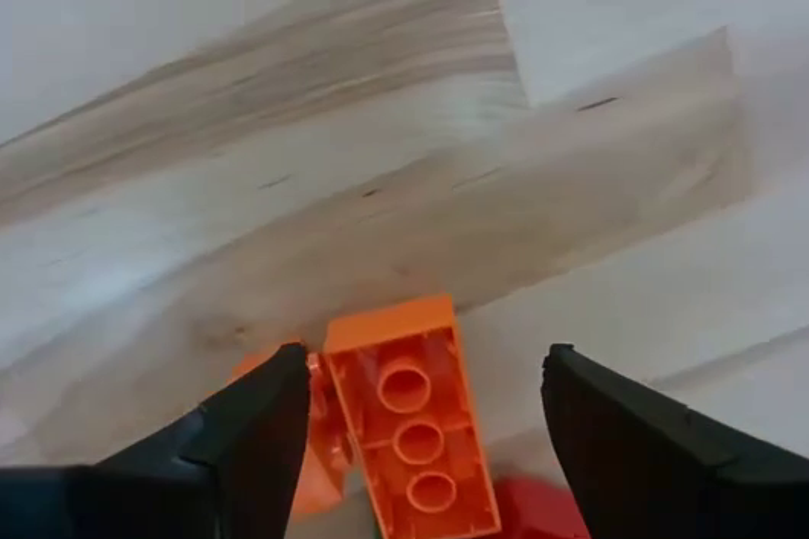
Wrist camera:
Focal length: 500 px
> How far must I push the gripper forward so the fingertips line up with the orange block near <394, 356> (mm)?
8
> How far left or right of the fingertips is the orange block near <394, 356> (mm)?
7 left
